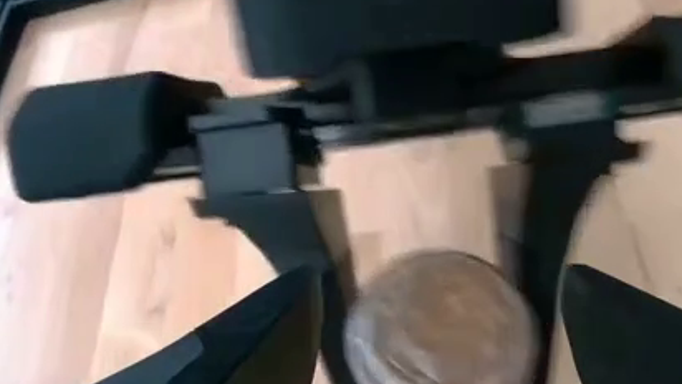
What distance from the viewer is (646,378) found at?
73 mm

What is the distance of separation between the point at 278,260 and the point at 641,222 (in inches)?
8.91

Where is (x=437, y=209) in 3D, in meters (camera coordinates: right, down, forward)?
(0.059, 0.011, 0.320)

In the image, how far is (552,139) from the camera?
4.84 inches

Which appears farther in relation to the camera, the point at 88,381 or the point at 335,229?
the point at 88,381

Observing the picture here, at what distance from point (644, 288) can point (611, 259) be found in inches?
0.87

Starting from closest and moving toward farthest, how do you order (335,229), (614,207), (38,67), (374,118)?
1. (374,118)
2. (335,229)
3. (614,207)
4. (38,67)

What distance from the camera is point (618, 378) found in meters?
0.080

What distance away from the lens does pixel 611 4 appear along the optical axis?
34.8cm

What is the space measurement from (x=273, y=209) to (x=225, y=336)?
0.183ft

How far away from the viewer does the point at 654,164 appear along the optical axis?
28.8 centimetres

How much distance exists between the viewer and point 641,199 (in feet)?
0.924

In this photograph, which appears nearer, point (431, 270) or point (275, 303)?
point (275, 303)

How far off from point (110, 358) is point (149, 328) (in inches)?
1.18

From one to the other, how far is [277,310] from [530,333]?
5.6cm

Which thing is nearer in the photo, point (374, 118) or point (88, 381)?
point (374, 118)

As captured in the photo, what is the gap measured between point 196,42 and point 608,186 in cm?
34.5

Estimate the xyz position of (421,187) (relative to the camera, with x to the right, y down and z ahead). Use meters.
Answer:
(0.050, -0.002, 0.330)

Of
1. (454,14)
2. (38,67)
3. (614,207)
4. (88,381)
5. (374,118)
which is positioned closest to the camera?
(454,14)

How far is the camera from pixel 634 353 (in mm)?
75

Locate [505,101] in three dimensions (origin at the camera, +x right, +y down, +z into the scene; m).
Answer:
(0.042, -0.023, 0.133)

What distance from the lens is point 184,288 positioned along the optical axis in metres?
0.352

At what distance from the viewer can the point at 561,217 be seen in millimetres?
126
